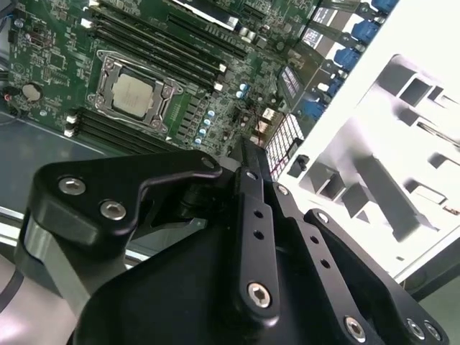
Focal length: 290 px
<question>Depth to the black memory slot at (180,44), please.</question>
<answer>30.7 centimetres</answer>
